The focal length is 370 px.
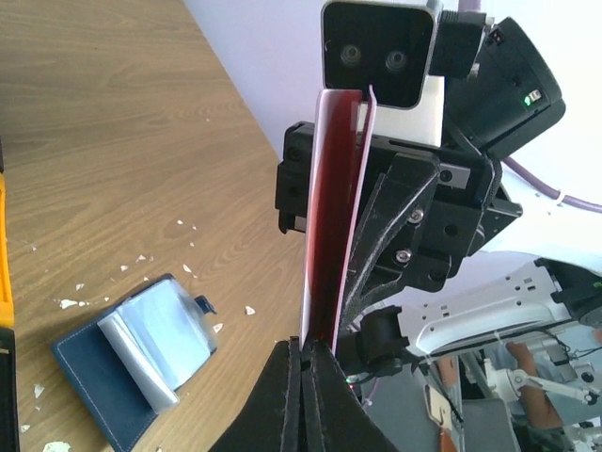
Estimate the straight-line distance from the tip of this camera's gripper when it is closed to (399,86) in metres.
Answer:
0.113

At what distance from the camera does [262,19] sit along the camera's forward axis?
721 millimetres

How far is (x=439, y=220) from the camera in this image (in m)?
0.182

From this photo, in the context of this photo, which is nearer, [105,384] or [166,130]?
[105,384]

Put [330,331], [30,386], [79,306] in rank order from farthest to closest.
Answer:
[79,306] → [30,386] → [330,331]

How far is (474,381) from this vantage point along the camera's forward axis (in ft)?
4.316

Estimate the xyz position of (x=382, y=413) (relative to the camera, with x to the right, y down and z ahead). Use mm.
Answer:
(153, 340, 679)

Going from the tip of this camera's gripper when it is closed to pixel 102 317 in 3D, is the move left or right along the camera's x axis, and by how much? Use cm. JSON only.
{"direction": "left", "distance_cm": 17.3}

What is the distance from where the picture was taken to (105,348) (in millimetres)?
306

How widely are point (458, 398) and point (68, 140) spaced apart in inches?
44.84

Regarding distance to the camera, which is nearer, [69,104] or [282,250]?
[69,104]

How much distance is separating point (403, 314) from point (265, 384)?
0.490 metres

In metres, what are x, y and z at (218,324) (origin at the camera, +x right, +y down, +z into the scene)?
(-0.098, 0.114, 0.446)

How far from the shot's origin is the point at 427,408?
0.841 m

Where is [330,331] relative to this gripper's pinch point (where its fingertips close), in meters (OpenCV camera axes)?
(0.008, -0.007, 0.005)

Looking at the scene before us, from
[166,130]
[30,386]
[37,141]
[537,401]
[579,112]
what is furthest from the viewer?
[537,401]

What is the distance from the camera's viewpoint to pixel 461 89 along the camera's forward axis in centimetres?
21.3

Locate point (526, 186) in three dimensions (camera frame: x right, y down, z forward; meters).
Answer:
(0.194, -0.037, 0.313)

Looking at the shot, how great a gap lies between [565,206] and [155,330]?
393 millimetres

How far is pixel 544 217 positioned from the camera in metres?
0.302

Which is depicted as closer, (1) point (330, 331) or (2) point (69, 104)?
(1) point (330, 331)

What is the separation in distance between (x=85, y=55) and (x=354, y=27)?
443 mm

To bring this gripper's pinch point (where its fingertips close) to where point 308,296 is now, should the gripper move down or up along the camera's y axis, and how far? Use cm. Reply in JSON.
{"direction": "up", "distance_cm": 1.7}

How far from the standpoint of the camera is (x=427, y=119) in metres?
0.173

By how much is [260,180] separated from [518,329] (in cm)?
45.6

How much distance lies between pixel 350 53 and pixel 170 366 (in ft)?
1.074

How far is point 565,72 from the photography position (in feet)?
1.859
